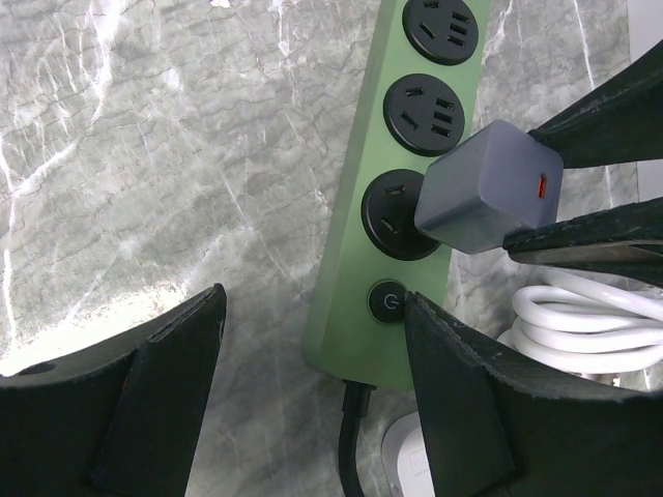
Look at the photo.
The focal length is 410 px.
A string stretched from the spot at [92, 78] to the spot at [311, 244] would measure 11.4 centimeters.
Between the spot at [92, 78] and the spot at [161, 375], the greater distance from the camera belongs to the spot at [92, 78].
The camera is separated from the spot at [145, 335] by 9.6 centimeters.
